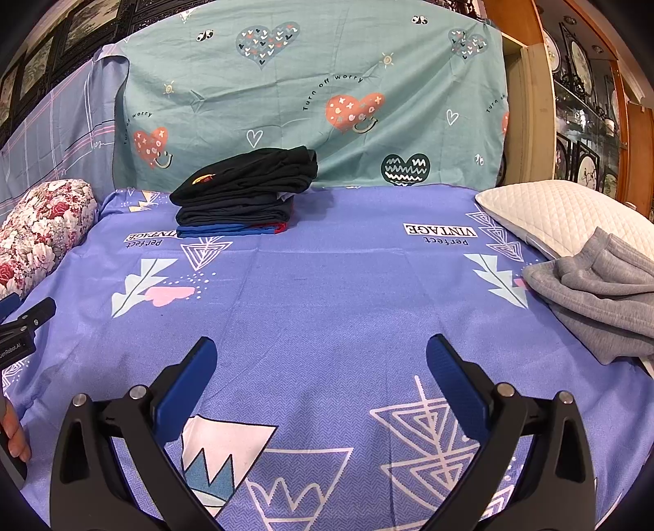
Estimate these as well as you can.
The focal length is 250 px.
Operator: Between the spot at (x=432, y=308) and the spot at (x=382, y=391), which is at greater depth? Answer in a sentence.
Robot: Between the spot at (x=432, y=308) and the spot at (x=382, y=391), the more distant from the lens is the spot at (x=432, y=308).
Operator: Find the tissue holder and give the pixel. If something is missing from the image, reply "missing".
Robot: missing
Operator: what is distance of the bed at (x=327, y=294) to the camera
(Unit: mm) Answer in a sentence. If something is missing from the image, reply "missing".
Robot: In this image, the depth of the bed at (x=327, y=294) is roughly 325 mm.
